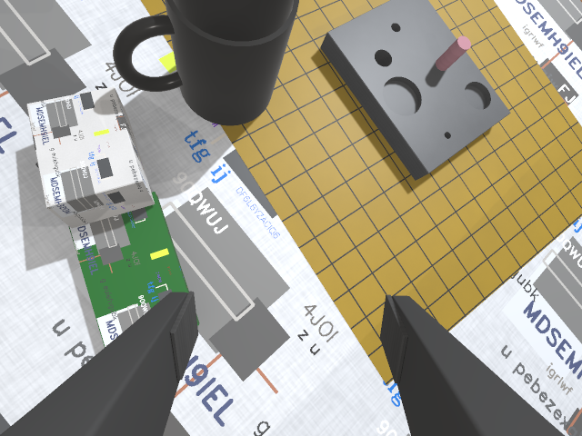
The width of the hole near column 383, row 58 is 1.6 centimeters.
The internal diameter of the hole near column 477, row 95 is 2.7 centimeters.
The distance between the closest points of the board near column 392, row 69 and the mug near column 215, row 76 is 5.4 centimeters.
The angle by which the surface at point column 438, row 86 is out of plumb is 90 degrees.
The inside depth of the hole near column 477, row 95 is 0.7 centimeters.
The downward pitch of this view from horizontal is 74 degrees.
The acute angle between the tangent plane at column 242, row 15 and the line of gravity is 0 degrees.
